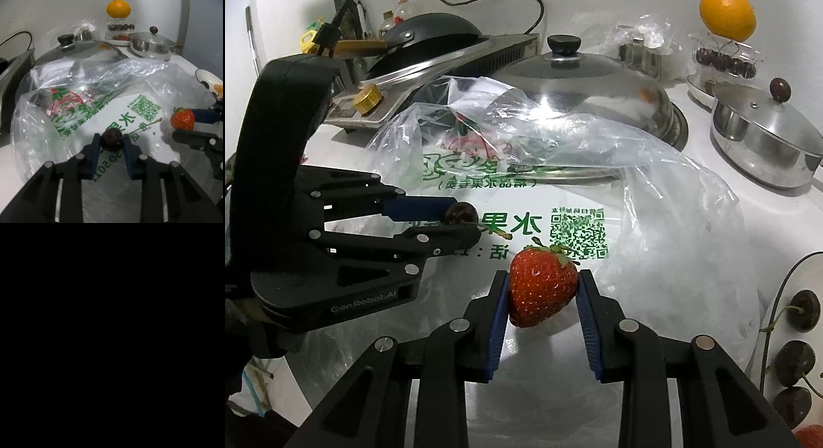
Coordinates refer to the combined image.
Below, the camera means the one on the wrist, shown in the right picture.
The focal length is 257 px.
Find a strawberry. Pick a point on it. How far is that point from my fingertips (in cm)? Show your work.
Where the fingertips would meet: at (545, 279), depth: about 12.9 cm
Strawberry: at (541, 287), depth: about 10.4 cm
Forward = object depth - fingertip depth = 10.4 - 12.9 = -2.5 cm
Right of the fingertips: about -0.2 cm
Down from the fingertips: about -0.4 cm
Distance = sqrt(forward^2 + right^2 + down^2) = sqrt((-2.5)^2 + (-0.2)^2 + (-0.4)^2) = 2.5 cm
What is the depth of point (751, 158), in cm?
19.4
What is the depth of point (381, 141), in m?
0.17
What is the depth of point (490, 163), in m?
0.23
